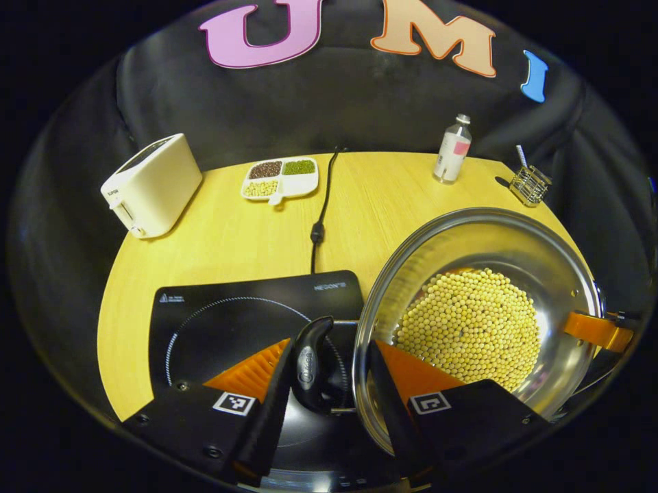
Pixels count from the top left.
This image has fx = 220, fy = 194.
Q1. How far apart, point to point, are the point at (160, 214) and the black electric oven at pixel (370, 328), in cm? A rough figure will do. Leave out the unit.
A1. Black electric oven not found

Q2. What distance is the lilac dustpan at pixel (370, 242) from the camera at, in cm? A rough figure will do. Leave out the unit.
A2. Not in frame

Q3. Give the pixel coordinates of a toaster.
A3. (152, 185)

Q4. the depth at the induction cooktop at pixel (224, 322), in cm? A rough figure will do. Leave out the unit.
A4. 20

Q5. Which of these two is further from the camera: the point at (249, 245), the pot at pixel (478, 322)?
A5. point at (249, 245)

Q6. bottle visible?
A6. Yes

